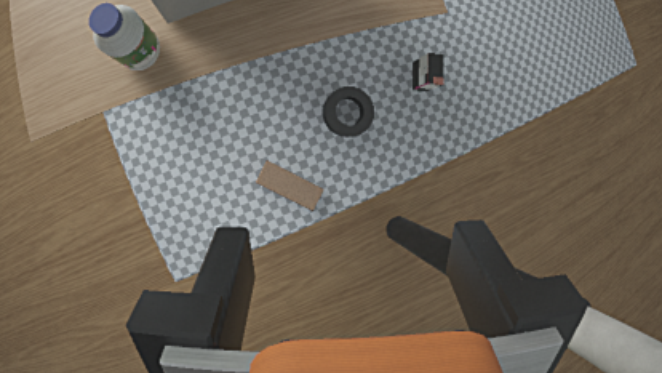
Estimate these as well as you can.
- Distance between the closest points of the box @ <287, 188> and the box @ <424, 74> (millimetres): 161
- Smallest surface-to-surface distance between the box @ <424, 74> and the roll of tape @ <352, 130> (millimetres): 59
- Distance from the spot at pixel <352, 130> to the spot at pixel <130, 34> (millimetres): 255
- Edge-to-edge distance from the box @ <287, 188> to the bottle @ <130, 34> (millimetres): 175
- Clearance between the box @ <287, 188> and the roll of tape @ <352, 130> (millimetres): 62
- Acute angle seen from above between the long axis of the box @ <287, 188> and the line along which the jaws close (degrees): 29
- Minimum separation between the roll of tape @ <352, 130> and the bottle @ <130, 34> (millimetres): 202
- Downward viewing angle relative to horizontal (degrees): 79
